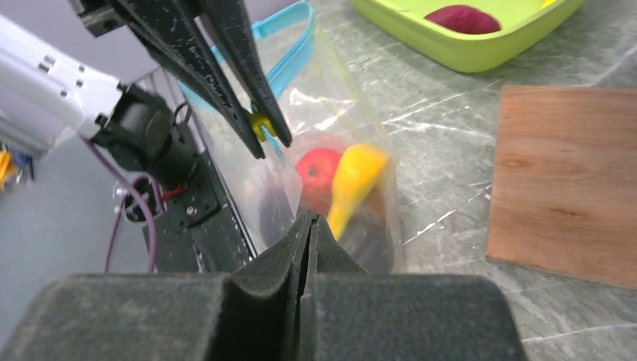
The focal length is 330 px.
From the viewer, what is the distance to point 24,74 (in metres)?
0.309

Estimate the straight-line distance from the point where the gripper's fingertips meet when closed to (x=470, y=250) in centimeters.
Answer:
24.4

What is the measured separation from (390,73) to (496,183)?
22.7cm

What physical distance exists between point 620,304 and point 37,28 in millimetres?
834

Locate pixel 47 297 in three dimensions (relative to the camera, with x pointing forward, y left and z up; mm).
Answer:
(32, 27, -12)

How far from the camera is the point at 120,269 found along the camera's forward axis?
43.6cm

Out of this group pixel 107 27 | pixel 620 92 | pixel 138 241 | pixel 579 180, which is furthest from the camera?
pixel 138 241

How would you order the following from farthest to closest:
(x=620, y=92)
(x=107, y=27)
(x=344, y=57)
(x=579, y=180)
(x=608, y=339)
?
(x=344, y=57)
(x=620, y=92)
(x=579, y=180)
(x=608, y=339)
(x=107, y=27)

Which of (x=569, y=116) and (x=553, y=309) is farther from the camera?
(x=569, y=116)

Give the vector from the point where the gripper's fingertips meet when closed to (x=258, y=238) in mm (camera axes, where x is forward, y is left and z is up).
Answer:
(254, 76, -55)

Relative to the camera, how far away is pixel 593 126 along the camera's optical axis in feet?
1.130

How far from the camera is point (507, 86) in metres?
0.400

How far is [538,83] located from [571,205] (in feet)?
0.567

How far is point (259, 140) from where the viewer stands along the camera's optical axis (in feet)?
0.555

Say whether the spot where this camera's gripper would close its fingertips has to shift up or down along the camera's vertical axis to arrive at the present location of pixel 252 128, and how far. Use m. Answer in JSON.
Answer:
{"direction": "up", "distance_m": 0.041}

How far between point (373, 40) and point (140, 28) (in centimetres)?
44.6

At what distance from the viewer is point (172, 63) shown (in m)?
0.155

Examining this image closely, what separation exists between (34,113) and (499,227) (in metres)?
0.775

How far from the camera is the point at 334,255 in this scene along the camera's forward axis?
0.093 metres

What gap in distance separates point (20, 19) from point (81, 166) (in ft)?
0.785

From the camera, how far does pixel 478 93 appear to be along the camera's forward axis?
1.380 feet

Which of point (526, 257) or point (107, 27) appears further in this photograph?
point (526, 257)

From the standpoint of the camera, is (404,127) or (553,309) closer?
(553,309)

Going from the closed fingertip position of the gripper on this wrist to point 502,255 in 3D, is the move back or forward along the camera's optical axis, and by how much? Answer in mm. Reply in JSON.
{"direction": "forward", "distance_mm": 159}

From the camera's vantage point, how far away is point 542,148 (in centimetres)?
34.8

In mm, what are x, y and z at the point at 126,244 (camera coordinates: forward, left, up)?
(455, 278, -92)

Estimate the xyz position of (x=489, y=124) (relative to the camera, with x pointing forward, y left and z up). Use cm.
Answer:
(39.4, -20.1, 6.6)
